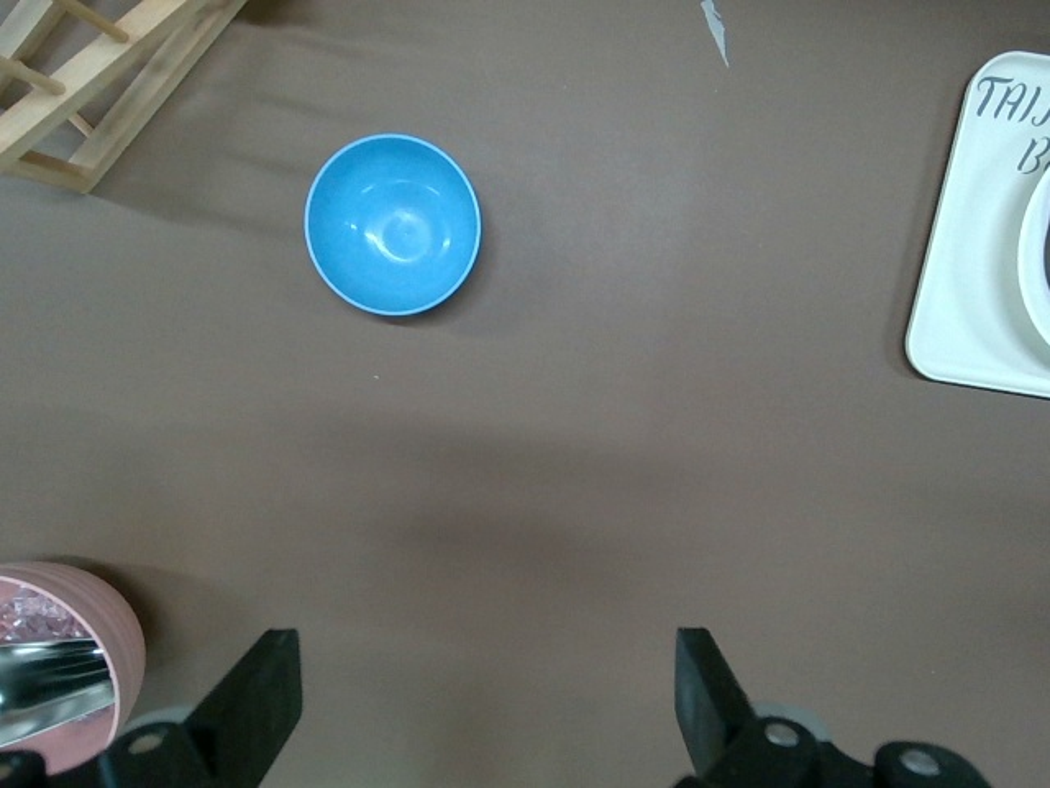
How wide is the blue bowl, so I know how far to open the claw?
Roughly 0.134 m
